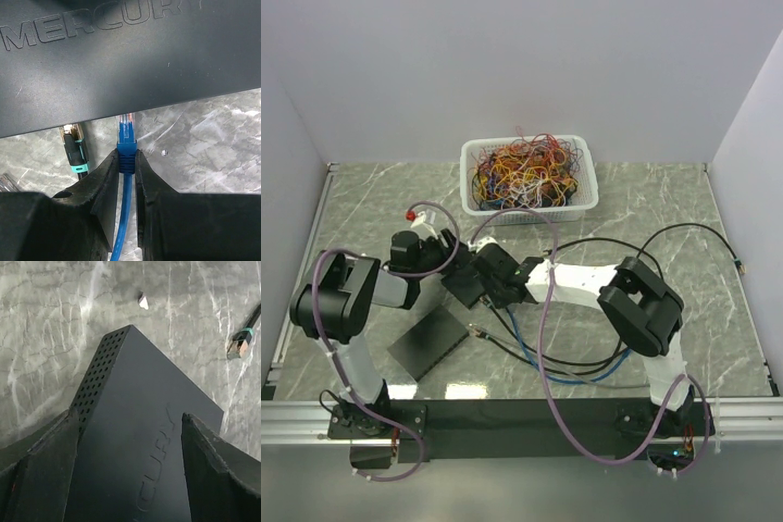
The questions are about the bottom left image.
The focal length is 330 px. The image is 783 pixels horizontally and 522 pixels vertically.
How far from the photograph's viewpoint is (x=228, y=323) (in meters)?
0.30

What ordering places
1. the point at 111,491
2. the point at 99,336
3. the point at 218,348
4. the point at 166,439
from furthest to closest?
the point at 218,348, the point at 99,336, the point at 166,439, the point at 111,491

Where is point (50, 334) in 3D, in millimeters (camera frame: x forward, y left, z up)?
(175, 43, 30)

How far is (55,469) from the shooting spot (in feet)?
0.37

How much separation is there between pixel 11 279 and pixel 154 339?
103 mm

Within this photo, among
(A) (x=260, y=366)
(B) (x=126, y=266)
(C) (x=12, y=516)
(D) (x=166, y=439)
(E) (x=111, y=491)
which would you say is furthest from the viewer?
(A) (x=260, y=366)

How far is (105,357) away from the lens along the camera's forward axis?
18.0 cm

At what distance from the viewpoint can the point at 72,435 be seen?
0.450 ft

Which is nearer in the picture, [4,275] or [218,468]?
[218,468]

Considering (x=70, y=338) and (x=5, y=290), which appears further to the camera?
(x=70, y=338)

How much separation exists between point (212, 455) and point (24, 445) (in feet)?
0.18

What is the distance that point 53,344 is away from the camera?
0.17 meters

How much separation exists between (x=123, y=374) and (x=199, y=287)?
0.15m

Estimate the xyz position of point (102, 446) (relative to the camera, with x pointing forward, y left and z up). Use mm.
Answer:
(151, 12, -25)

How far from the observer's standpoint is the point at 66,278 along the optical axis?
18.6cm

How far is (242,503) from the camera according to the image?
0.06 meters

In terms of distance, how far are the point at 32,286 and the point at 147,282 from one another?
92 millimetres

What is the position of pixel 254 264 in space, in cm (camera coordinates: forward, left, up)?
(36.3, -14.3, 14.6)

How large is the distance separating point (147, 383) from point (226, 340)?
14.9cm

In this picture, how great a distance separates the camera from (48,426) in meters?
0.12

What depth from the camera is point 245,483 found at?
7.2 centimetres

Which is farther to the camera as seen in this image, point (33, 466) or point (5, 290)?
point (5, 290)

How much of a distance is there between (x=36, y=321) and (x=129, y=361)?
53mm
